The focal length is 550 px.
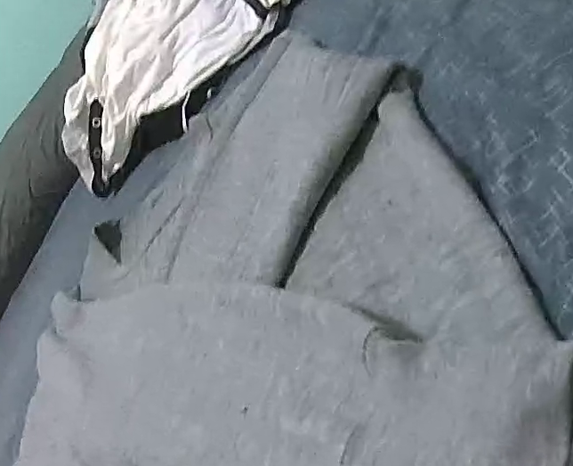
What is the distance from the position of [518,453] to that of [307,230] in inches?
7.11

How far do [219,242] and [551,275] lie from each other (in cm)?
22.3

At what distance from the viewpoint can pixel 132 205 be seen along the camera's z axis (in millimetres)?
620

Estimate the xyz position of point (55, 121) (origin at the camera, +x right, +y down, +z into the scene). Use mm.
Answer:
(-452, -232, 993)

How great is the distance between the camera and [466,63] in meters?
0.273

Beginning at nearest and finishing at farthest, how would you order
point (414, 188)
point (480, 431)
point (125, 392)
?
1. point (480, 431)
2. point (414, 188)
3. point (125, 392)

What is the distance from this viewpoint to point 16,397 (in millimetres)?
613

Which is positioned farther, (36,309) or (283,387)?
(36,309)

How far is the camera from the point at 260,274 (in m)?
0.283

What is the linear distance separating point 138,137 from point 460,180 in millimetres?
557

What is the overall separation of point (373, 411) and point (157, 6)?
63.7 centimetres

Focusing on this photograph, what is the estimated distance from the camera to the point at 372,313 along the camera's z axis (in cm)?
21.7

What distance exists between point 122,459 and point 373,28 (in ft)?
1.100

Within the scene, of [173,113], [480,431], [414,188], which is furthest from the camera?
[173,113]

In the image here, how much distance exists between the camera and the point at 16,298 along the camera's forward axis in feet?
3.323

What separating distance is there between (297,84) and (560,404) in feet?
0.940

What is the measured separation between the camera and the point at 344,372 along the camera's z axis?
0.643ft

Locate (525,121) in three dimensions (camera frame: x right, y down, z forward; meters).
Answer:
(0.098, -0.051, 0.216)

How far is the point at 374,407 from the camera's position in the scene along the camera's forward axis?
0.574 ft

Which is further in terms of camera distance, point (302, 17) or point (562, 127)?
point (302, 17)

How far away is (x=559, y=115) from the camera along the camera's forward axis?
0.202m

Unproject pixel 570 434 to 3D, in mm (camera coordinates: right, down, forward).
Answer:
(70, 48, 116)

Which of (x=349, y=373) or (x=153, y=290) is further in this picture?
(x=153, y=290)
